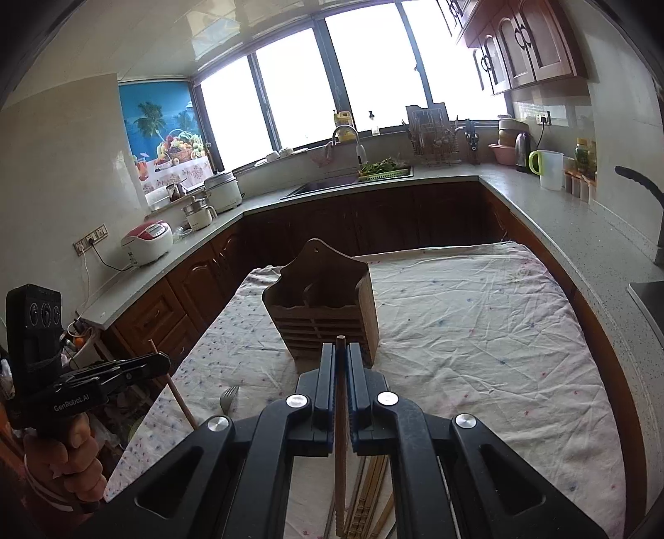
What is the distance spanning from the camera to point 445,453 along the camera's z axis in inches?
2.45

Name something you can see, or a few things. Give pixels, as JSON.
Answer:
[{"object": "sink", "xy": [331, 184]}]

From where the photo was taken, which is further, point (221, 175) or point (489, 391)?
point (221, 175)

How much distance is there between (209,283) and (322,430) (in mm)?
1434

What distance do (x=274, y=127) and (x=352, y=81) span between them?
2.607ft

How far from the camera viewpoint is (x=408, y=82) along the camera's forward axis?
56.47 inches

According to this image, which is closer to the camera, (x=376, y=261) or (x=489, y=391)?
(x=489, y=391)

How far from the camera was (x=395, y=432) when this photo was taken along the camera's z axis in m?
0.067

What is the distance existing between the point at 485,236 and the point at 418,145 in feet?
2.420

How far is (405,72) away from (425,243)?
54.29 inches

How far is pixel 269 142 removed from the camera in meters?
1.981

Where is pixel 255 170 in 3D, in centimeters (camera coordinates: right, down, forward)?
(-72.0, -100.3, 200.4)

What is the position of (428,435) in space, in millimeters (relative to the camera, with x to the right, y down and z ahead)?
(26, 43, 60)

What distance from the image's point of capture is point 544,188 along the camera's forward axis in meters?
0.755

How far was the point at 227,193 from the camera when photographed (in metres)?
1.778

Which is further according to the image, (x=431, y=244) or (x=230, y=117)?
(x=230, y=117)

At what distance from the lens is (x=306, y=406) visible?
2.99 inches

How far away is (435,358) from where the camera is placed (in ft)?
1.177
